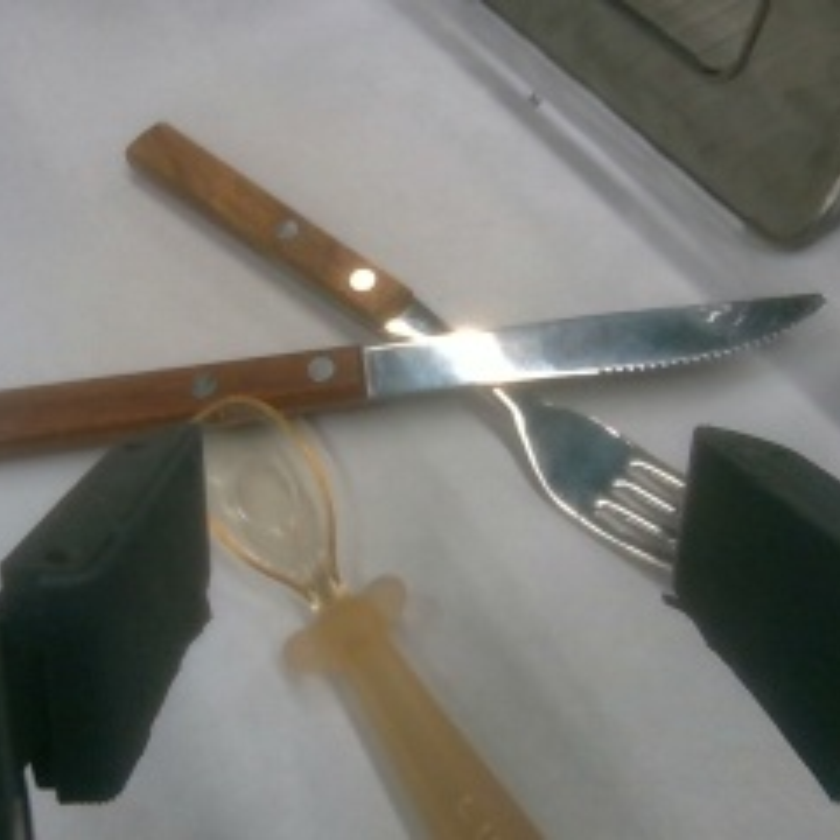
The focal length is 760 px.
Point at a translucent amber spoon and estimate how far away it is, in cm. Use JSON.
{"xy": [264, 463], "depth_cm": 17.7}
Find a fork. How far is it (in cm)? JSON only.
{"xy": [614, 488], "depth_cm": 17.0}
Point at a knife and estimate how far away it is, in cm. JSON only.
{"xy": [82, 411], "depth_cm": 17.6}
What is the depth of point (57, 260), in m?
0.210
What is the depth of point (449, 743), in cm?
13.6
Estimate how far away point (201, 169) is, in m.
0.210
